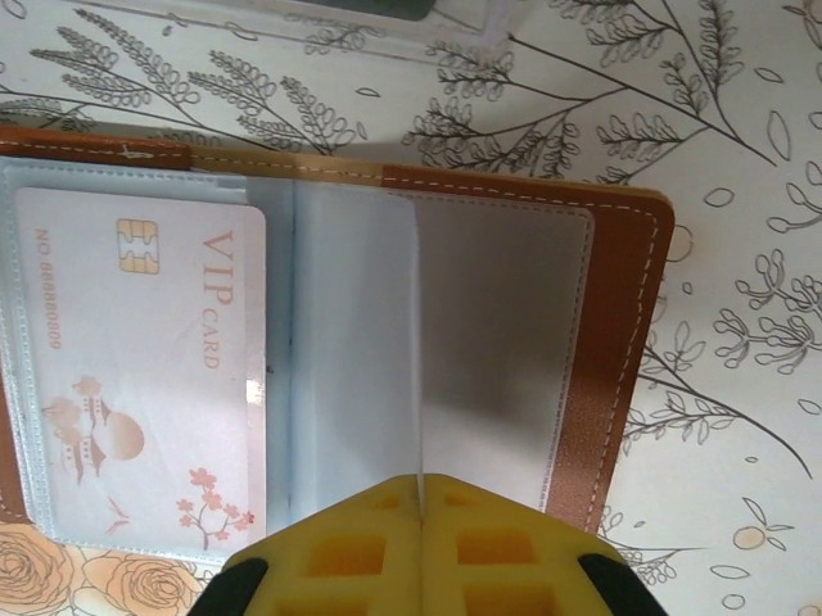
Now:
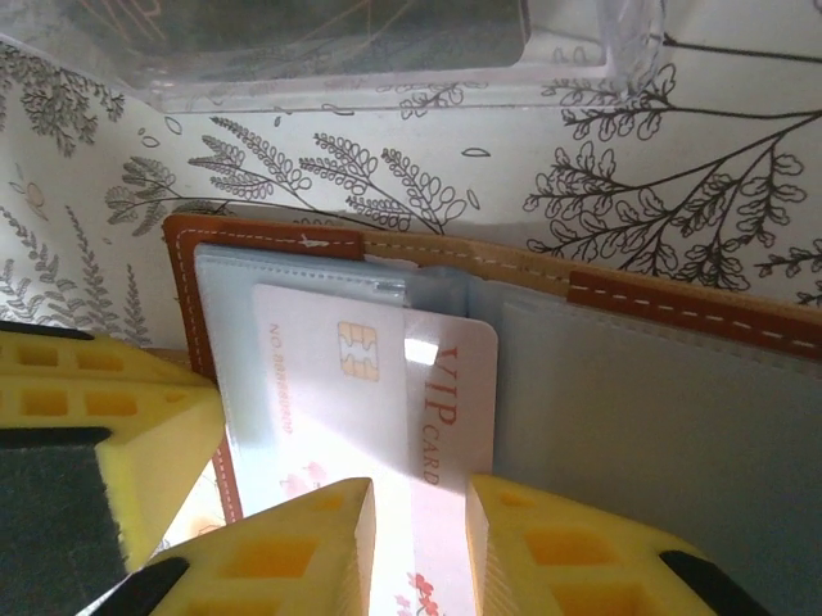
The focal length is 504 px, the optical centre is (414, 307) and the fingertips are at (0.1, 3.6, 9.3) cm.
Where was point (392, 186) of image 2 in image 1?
[287, 111]
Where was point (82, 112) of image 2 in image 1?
out of view
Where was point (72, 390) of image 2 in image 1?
out of view
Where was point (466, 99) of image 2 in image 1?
[366, 45]
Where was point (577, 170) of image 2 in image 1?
[445, 116]
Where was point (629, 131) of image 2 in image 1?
[482, 93]
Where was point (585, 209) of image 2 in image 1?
[448, 147]
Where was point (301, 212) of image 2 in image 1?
[182, 126]
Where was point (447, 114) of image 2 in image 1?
[347, 56]
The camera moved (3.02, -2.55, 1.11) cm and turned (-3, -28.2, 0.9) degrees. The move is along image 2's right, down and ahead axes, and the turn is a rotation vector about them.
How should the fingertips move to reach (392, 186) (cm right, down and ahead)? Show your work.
Same point in image 1: (287, 111)
Lens distortion: small
With the camera's turn undone = (287, 111) rotated by (3, 28.2, -0.9) degrees = (537, 80)
Shift in x = 537 - 392 = 145 px
Pixels from centre = 537 - 414 = 123 px
Depth = (focal length * move right - pixels from centre * move ahead) / shift = (504 * 3.02 - 123 * 1.11) / 145 = (1522.08 - 136.53) / 145 = 1385.55 / 145 = 9.6 cm
Right of the camera = (x - centre x) * depth / focal length = (392 - 414) * 9.6 / 504 = -0.4 cm
Down from the camera = (y - centre y) * depth / focal length = (186 - 307) * 9.6 / 504 = -2.3 cm
From the fingertips = (right, down, depth) - fingertips = (-0.4, -2.3, 9.6) - (0.1, 3.6, 9.3) = (-0.5, -5.9, 0.3) cm
Between the fingers? no
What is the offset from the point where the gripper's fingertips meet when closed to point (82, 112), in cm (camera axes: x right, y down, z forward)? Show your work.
Same point in image 1: out of view, so can't triangulate
Depth by eye: about 13.1 cm
Right of the camera: about -8.8 cm
Down from the camera: about -5.2 cm
From the fingertips = (right, down, depth) - fingertips = (-8.8, -5.2, 13.1) - (0.1, 3.6, 9.3) = (-8.9, -8.8, 3.8) cm
Between the fingers? no
